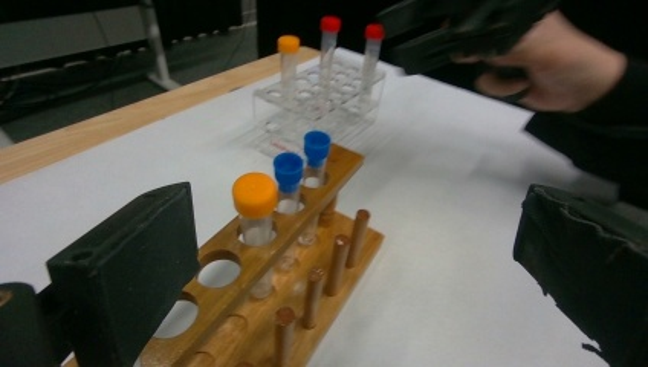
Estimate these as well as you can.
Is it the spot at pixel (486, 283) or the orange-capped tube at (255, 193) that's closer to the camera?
The orange-capped tube at (255, 193) is closer to the camera.
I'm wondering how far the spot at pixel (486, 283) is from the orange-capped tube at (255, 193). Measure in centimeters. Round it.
It comes to 22 centimeters.
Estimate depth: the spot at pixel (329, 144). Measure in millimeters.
Approximately 193 millimeters.
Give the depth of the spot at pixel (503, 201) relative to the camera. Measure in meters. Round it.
Close to 0.36 meters.
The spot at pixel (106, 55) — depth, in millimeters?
The spot at pixel (106, 55) sits about 1906 millimeters away.
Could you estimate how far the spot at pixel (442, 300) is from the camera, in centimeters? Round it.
26 centimeters.
